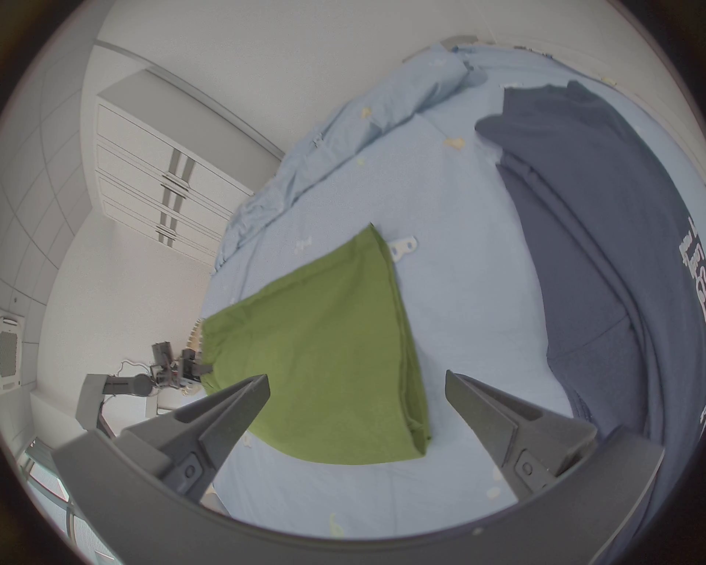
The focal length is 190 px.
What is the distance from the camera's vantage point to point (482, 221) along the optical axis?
0.552ft

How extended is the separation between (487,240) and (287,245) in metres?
0.411

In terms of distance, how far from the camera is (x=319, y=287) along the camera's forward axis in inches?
10.82

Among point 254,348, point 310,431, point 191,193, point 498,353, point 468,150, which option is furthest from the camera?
point 191,193

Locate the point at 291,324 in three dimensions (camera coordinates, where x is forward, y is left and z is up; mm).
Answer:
(277, 91, -61)

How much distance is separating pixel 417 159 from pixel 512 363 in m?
0.311

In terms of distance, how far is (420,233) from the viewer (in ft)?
0.709

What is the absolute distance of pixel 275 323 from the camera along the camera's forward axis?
30.4 cm

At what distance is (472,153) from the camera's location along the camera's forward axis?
20.3cm

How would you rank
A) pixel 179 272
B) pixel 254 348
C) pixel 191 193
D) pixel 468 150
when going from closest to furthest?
pixel 468 150 < pixel 254 348 < pixel 191 193 < pixel 179 272

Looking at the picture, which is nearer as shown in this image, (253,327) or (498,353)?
(498,353)

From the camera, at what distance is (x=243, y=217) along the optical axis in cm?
78.1

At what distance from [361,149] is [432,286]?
1.365 feet

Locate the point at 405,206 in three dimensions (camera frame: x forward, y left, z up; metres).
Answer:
(0.248, -0.073, 0.105)

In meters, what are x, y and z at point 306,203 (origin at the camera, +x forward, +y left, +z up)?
(0.487, 0.124, 0.217)

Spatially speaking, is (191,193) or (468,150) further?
(191,193)

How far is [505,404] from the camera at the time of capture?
0.051 meters

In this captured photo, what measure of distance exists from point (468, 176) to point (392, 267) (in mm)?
154

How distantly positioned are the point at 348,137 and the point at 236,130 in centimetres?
141.2

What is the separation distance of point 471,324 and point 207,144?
64.75 inches

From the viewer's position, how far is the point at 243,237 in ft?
2.587

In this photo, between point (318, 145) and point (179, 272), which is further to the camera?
point (179, 272)

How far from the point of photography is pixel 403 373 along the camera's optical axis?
0.153m
